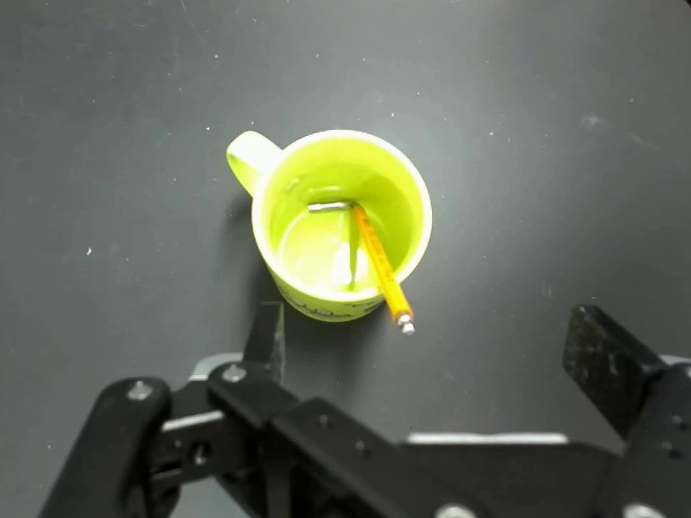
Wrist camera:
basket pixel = Not in this picture.
lens-to-orange pencil distance (centimeters) = 25
the spot at pixel (630, 297) z distance from camera (centimeters) = 35
